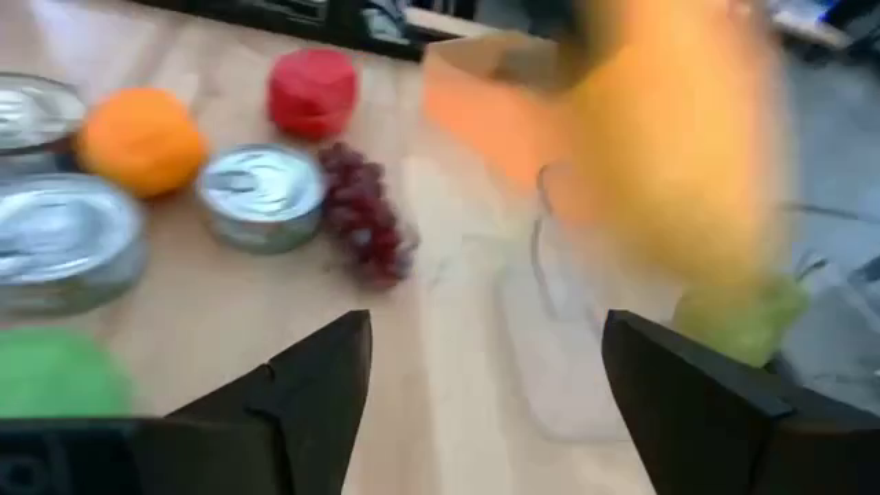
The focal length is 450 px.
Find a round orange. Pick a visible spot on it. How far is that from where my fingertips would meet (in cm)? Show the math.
Where the fingertips would meet: at (485, 325), depth ≈ 10.9 cm
Round orange: at (142, 146), depth ≈ 28.7 cm
Forward = object depth - fingertip depth = 28.7 - 10.9 = 17.8 cm
Right of the fingertips ≈ -20.6 cm
Down from the fingertips ≈ -8.6 cm
Distance = √(forward² + right² + down²) = √(17.8² + (-20.6)² + (-8.6)²) = 28.6 cm
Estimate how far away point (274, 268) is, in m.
0.316
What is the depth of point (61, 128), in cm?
28.9
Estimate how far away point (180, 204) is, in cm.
32.9
